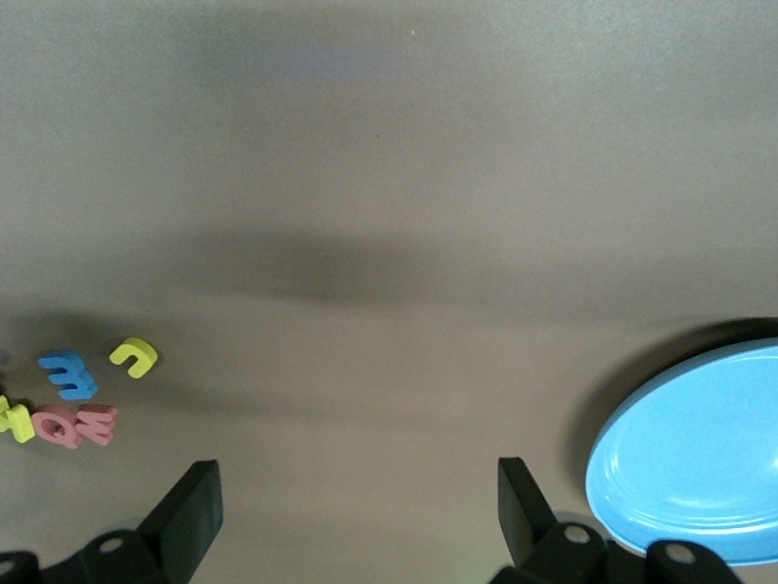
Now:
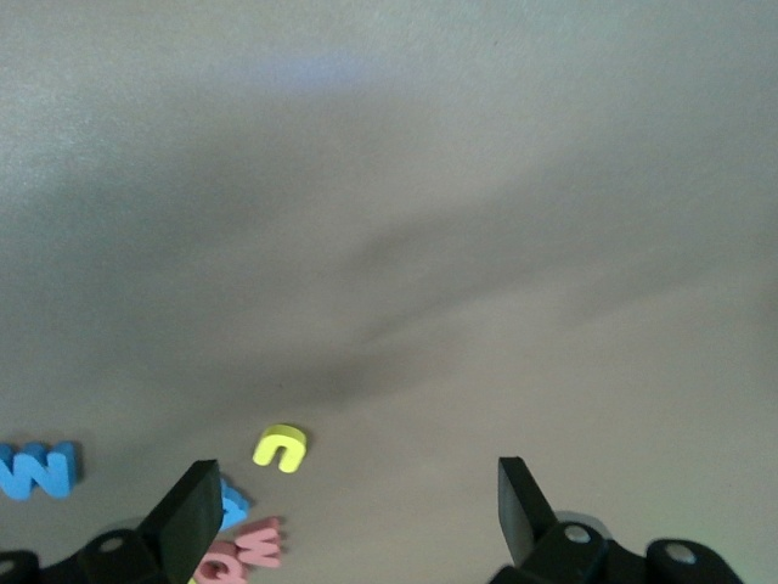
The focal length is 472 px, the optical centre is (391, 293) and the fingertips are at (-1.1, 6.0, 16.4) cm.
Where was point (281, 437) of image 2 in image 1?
[136, 349]
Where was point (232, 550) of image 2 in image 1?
[73, 419]
